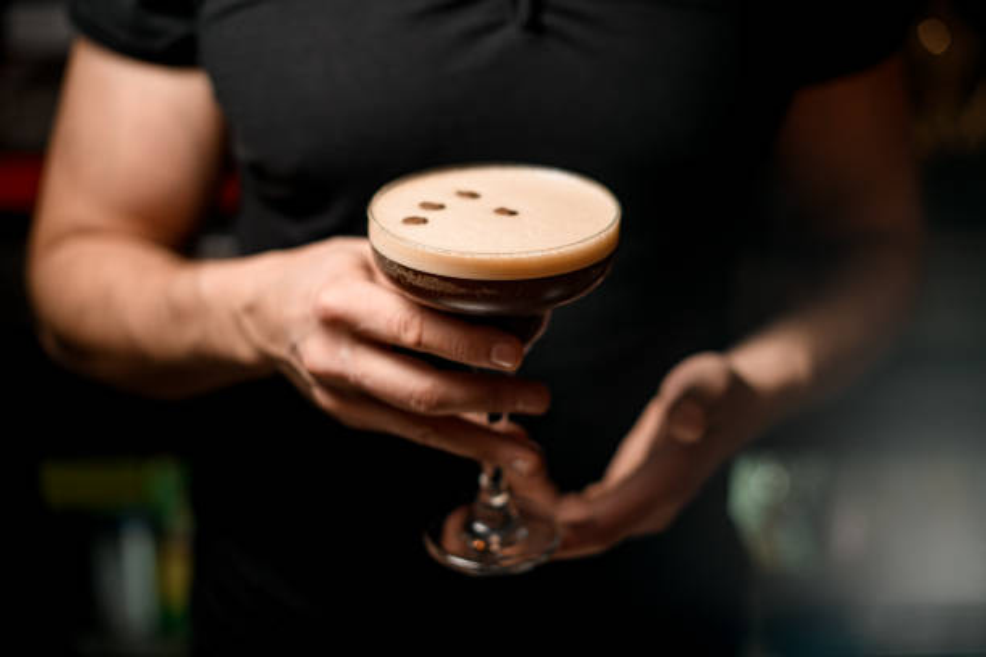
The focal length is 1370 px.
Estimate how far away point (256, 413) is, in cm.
61.7
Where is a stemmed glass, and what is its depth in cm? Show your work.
Location: (500, 306)
Opposite edges: (493, 165), (497, 574)
Apparent size = √((497 - 493)² + (574 - 165)²) = 409 px
Actual size ≈ 14.8 cm
Depth = focal length × actual size / apparent size = 1370 × 14.8 / 409 = 49.6 cm
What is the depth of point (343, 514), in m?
0.601
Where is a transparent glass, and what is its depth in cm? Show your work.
Location: (526, 318)
Opposite edges: (493, 572), (497, 163)
Apparent size = √((497 - 493)² + (572 - 163)²) = 409 px
Actual size ≈ 16.3 cm
Depth = focal length × actual size / apparent size = 1370 × 16.3 / 409 = 54.6 cm
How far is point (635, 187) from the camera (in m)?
0.559
